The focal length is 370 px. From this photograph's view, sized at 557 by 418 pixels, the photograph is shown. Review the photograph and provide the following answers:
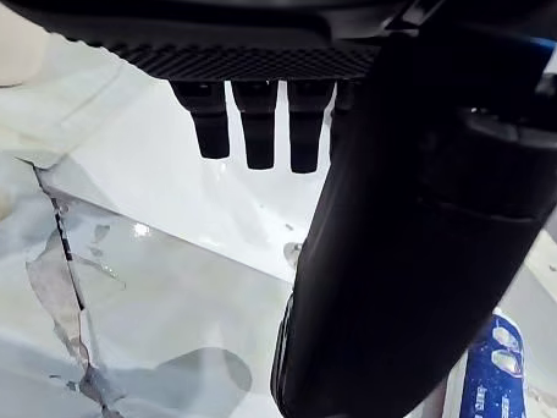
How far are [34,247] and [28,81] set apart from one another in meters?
0.129

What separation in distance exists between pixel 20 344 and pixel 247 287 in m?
0.084

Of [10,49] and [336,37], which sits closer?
[336,37]

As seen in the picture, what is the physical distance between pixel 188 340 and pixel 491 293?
12.1 centimetres

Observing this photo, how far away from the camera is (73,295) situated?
0.462 feet

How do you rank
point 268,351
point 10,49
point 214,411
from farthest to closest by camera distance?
point 10,49 → point 268,351 → point 214,411

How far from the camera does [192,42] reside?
6.3cm

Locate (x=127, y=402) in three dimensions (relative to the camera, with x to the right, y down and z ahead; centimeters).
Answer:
(-4.7, 6.0, 12.3)

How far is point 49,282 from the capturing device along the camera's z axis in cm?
14.1

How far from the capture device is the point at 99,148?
21.4cm

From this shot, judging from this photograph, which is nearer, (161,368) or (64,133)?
(161,368)

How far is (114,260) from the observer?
15.9cm

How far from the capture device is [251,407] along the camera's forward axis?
136 millimetres

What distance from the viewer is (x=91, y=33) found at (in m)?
0.060

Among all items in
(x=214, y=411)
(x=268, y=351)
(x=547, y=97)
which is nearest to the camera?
(x=547, y=97)

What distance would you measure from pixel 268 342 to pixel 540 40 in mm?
145

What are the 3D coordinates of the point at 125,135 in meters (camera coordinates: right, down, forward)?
(-0.094, -0.046, 0.240)

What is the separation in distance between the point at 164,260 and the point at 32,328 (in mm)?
53

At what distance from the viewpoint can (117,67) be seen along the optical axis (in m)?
0.291

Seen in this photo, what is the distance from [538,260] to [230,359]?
42.0cm

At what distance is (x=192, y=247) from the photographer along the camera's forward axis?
18.2 centimetres

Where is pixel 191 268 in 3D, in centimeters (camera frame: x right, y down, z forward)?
(-3.9, 2.7, 17.3)

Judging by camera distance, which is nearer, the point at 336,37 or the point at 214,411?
the point at 336,37
